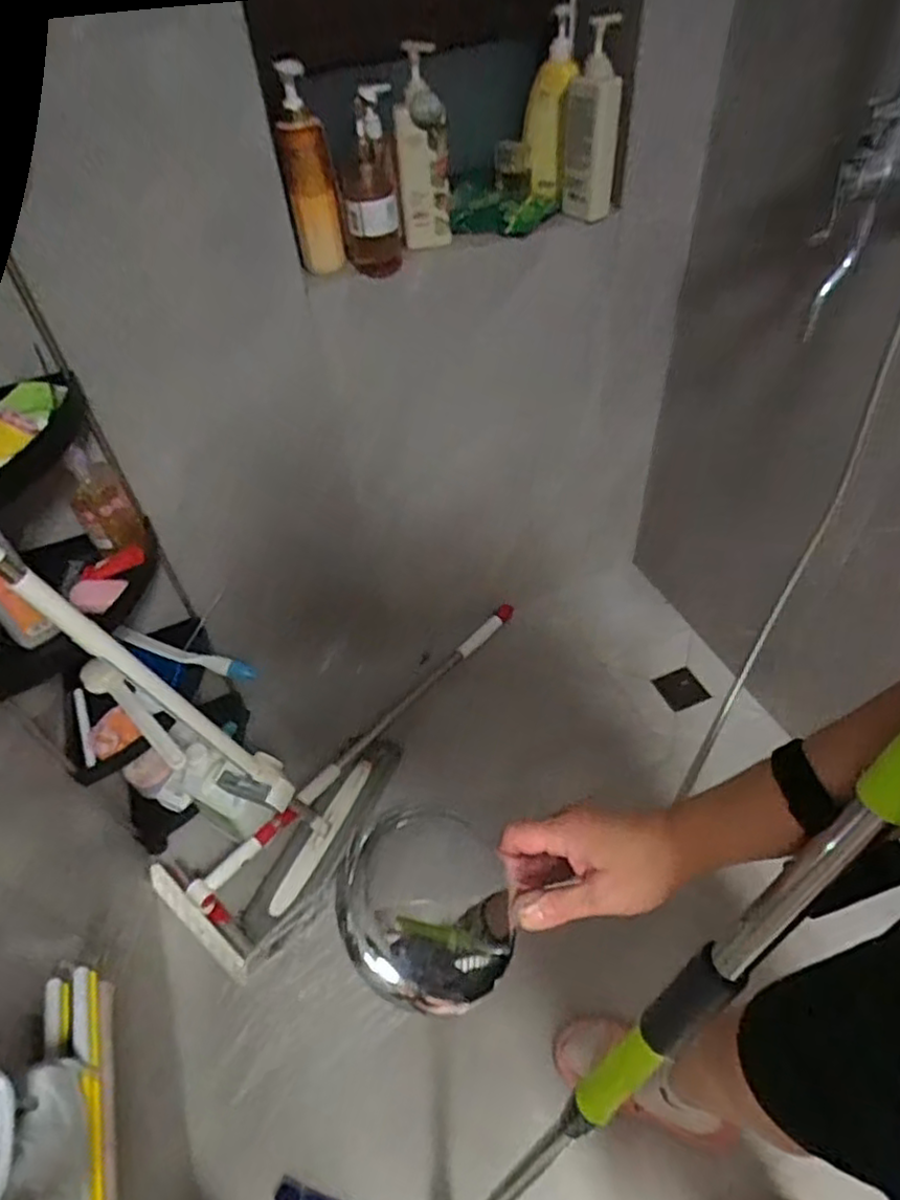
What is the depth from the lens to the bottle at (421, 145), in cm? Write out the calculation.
Opposite edges: (415, 39), (428, 248)
Actual span across the view ≈ 30.2 cm
Span in the image = √((428 - 415)² + (248 - 39)²) = 209 px
Focal length ≈ 680 px
Distance = focal length · actual span / span in the image = 680 · 30.2 / 209 = 98.3 cm
